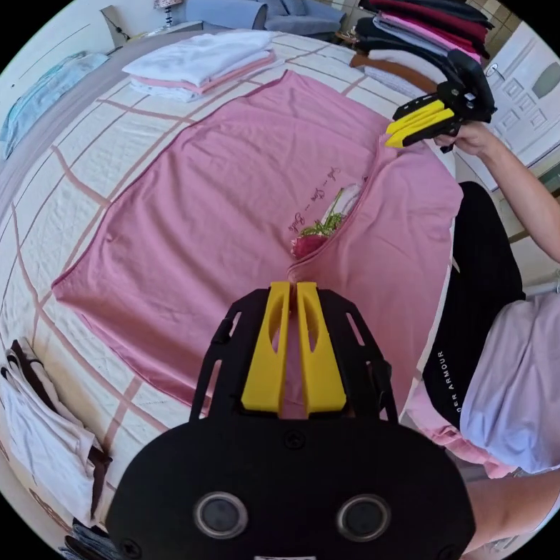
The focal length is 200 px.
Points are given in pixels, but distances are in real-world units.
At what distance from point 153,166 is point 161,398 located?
0.968 feet

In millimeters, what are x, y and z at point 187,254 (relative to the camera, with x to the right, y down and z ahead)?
(-100, -28, 202)

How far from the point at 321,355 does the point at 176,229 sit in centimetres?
20.7

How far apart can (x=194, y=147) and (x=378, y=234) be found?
11.02 inches

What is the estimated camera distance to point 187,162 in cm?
23.1

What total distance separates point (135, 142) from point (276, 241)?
12.07 inches

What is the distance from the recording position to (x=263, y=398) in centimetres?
6.2

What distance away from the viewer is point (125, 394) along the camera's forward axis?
0.523ft

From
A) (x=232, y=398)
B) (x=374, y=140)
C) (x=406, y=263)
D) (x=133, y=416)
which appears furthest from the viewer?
(x=374, y=140)

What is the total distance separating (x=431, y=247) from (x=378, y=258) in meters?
0.109

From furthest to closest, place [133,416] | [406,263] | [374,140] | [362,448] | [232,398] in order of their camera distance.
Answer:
[374,140], [406,263], [133,416], [232,398], [362,448]

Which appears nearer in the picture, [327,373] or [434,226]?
[327,373]

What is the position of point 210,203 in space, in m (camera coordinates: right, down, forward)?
(-0.082, -0.090, 0.218)

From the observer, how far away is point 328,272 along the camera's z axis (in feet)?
0.685

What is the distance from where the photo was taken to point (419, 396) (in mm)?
400

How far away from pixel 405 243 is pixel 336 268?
0.114m

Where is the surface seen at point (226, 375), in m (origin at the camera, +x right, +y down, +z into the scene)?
(-0.021, 0.036, 0.069)

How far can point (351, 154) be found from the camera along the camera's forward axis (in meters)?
0.256

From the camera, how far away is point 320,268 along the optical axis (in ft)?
0.680

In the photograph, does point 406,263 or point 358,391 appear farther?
point 406,263

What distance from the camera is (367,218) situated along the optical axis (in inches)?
9.06

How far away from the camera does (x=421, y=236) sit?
0.241 metres

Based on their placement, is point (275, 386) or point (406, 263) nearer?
point (275, 386)
